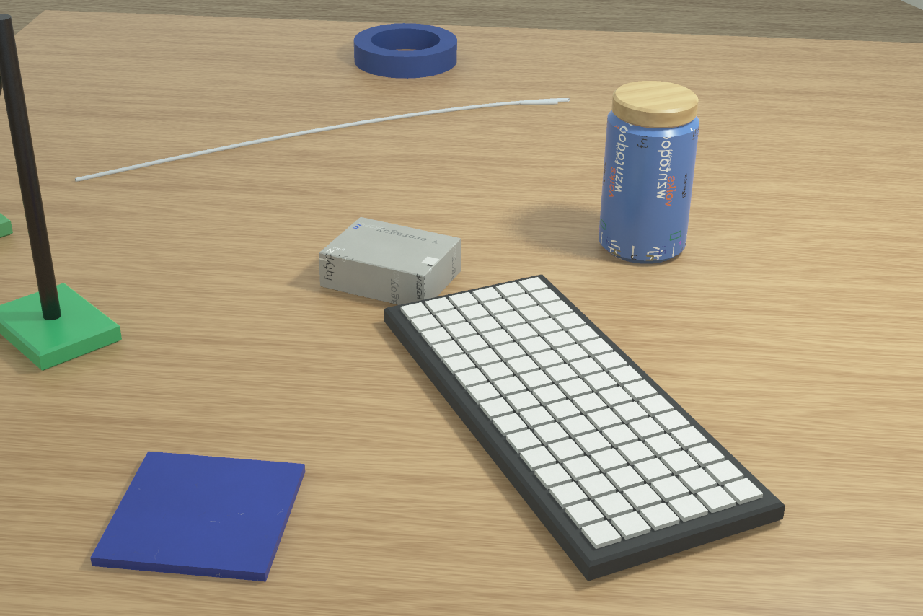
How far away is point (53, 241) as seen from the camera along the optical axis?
1.044m

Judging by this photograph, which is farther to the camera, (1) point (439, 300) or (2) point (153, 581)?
(1) point (439, 300)

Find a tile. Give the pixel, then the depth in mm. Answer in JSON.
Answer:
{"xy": [201, 516], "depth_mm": 739}

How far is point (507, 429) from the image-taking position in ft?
2.616

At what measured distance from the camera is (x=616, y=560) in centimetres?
70.4

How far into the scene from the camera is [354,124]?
1.259 m

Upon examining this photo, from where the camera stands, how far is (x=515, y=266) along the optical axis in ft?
3.334

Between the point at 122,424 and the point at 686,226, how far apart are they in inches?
18.23

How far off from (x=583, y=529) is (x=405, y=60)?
2.519 feet

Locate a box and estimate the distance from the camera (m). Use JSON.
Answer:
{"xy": [389, 262], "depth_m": 0.956}

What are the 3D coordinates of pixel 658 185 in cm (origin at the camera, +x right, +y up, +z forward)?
(15.0, 9.3, 98.2)

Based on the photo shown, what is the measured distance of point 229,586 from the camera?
69.8cm

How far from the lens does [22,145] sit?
84.1 centimetres

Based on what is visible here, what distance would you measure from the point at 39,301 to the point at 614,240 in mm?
437

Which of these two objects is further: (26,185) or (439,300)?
(439,300)

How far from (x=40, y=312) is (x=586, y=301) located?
39.7 centimetres

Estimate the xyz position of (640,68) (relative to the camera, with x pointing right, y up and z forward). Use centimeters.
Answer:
(19.6, 26.2, 141.2)

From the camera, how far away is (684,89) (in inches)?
39.10

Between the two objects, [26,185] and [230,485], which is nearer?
[230,485]
